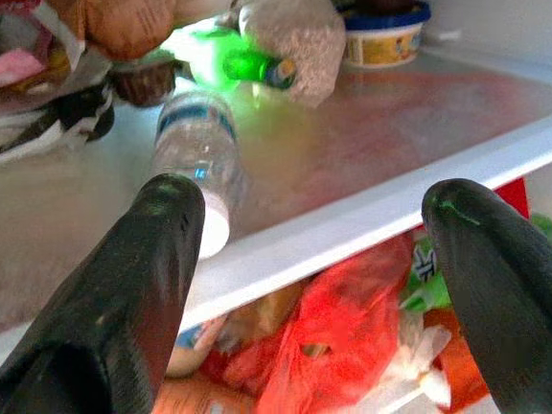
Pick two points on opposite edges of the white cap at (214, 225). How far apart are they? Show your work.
Real span: about 2.5 cm
Opposite edges: (214, 254), (216, 194)
Apparent span = sqrt((216 - 214)^2 + (254 - 194)^2) = 60 px
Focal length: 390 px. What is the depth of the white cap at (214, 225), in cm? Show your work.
Depth = focal length * real span / apparent span = 390 * 2.5 / 60 = 16.2 cm
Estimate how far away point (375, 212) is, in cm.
19.9
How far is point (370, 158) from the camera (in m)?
0.253
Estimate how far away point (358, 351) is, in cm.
27.9
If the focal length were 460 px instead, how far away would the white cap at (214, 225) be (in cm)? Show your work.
Depth = focal length * real span / apparent span = 460 * 2.5 / 60 = 19.2 cm
